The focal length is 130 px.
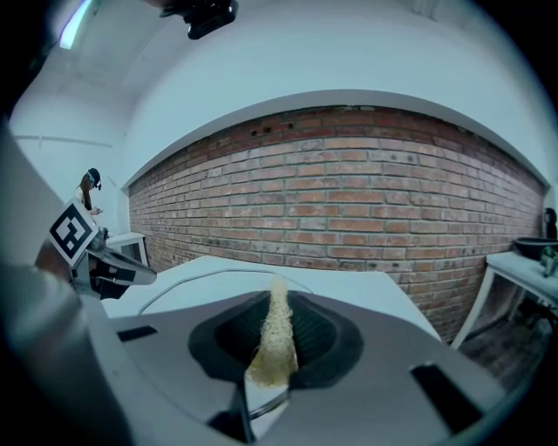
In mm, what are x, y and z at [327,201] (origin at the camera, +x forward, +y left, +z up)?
(524, -196, 99)

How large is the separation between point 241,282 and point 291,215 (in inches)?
13.38

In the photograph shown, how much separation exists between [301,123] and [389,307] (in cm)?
74.2

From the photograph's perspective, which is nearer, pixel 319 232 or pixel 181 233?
pixel 319 232

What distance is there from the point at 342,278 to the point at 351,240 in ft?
0.618

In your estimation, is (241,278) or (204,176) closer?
(241,278)

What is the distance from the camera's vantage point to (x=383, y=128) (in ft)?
1.336

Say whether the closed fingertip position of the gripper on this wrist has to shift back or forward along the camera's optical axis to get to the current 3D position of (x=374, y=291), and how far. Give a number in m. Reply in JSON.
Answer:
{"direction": "forward", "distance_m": 0.188}

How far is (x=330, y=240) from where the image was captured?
0.536 metres

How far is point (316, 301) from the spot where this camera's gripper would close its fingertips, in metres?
0.039

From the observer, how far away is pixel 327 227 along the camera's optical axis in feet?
1.752

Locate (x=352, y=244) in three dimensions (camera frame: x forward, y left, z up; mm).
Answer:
(507, -303, -80)

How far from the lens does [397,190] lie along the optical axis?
0.427 metres

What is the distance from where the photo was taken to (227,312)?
67mm

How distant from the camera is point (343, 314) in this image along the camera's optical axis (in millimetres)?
66

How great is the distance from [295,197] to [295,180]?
73 millimetres

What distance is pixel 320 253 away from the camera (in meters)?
0.553

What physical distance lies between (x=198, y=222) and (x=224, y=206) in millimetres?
247

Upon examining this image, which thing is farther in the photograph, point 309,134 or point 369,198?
point 309,134

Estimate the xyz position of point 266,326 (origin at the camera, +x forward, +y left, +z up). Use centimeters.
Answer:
(9.2, 1.1, -8.3)

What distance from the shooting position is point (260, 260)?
2.123ft

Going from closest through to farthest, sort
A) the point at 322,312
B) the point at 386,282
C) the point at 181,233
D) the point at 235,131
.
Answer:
the point at 322,312 < the point at 386,282 < the point at 235,131 < the point at 181,233

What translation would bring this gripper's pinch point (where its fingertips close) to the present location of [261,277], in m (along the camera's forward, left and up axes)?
(0.313, 0.054, -0.121)

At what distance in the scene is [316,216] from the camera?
54.3 centimetres

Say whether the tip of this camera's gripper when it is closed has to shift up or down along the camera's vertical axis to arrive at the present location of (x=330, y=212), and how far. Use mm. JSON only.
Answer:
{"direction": "up", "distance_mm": 105}

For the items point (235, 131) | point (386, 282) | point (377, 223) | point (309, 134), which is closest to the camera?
point (386, 282)

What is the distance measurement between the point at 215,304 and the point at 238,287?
32.1cm
